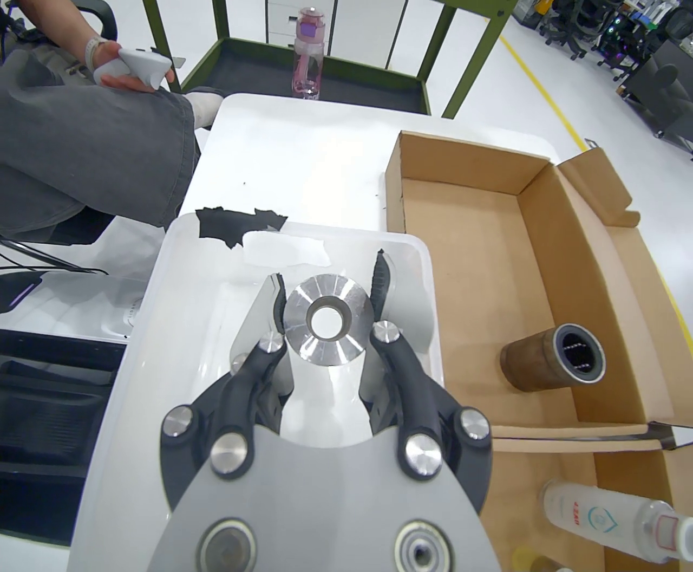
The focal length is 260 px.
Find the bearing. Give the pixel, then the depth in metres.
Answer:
(553, 358), 0.204 metres

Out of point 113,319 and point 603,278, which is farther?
point 113,319

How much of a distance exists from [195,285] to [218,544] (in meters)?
0.23

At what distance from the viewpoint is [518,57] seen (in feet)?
7.51

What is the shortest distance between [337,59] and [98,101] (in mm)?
729

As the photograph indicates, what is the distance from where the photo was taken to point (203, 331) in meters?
0.25

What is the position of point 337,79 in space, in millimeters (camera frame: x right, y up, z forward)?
(-7, 623, 804)

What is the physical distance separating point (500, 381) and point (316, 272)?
21.9 cm

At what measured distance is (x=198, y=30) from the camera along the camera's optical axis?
1.68 m

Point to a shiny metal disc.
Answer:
(329, 320)

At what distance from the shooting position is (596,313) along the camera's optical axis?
0.813ft

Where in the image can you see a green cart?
(328, 71)

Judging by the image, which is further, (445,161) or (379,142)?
(379,142)

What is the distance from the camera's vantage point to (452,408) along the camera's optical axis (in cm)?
7.6

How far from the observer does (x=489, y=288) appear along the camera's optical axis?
0.996ft

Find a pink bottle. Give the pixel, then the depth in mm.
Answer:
(306,49), 597 mm

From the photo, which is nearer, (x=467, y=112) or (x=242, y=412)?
(x=242, y=412)

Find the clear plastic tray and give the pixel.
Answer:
(163, 282)

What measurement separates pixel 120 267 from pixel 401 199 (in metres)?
0.98

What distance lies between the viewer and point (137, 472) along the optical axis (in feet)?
0.62

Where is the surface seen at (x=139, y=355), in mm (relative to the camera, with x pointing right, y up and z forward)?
(-119, -48, 150)

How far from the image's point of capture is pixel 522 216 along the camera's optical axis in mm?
362
